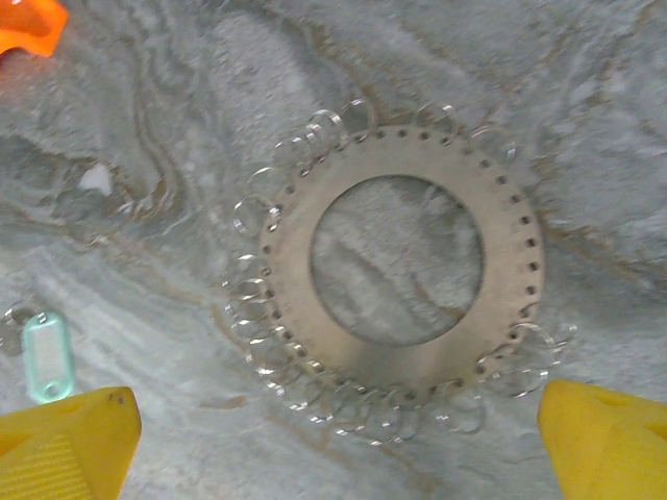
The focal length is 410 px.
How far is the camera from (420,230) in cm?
20.7

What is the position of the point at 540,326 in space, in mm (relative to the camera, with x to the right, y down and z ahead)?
(97, 36, 191)

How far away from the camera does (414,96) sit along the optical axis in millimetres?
221

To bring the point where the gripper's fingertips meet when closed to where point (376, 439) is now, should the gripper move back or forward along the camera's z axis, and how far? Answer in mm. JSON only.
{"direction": "forward", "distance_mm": 98}

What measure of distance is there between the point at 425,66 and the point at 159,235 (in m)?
0.174

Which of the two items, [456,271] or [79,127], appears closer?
[456,271]

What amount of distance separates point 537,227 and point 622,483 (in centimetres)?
14.9

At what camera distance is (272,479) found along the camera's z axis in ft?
0.636

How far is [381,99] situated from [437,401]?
6.25 inches

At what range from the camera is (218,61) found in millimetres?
240

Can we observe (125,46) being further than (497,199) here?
Yes

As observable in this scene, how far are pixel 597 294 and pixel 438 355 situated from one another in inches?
3.17

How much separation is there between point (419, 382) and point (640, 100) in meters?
0.181

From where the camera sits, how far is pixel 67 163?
0.241 m

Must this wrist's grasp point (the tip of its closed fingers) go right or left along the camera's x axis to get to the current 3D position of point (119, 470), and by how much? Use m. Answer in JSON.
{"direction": "left", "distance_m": 0.048}

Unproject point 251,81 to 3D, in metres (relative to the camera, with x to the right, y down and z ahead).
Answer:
(-0.048, -0.098, 0.235)

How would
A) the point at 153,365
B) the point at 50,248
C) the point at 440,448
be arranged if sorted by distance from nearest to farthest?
1. the point at 440,448
2. the point at 153,365
3. the point at 50,248

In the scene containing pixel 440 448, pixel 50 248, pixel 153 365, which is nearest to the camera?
pixel 440 448

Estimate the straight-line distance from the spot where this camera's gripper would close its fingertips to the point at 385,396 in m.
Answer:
0.108

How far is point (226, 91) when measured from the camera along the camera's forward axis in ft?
0.774

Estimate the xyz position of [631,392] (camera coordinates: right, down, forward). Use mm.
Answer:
(133, 64, 181)

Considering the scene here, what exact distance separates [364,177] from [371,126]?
29 mm

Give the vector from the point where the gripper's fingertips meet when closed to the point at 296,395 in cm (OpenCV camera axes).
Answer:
(-2.0, 3.6, 10.6)

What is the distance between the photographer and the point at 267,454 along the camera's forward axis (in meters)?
0.196

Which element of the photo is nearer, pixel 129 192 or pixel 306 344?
pixel 306 344

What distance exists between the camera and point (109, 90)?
24.7cm

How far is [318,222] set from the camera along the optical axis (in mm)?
214
